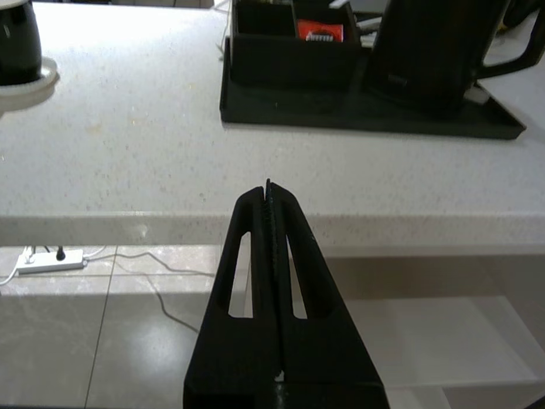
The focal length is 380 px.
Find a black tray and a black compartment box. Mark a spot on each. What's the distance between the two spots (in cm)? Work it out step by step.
Black tray: pixel (351, 109), depth ≈ 44.4 cm
Black compartment box: pixel (278, 60), depth ≈ 46.7 cm
Difference across the image ≈ 10.8 cm
Depth difference = 46.7 − 44.4 = 2.3 cm
Straight-line distance = √(difference across the image² + depth difference²) = √(10.8² + 2.3²) = 11.0 cm
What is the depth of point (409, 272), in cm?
76.1
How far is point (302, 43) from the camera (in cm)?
45.4
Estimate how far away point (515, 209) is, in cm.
34.3
